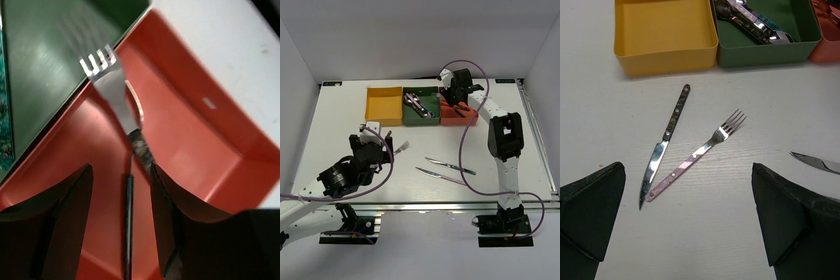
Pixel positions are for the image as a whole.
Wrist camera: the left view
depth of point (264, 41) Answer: 26.3 centimetres
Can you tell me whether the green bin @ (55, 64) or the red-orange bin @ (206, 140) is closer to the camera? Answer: the green bin
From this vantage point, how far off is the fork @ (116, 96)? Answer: 17.0 centimetres
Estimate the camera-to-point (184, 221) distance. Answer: 6.0 centimetres
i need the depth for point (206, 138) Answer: 25.5 centimetres
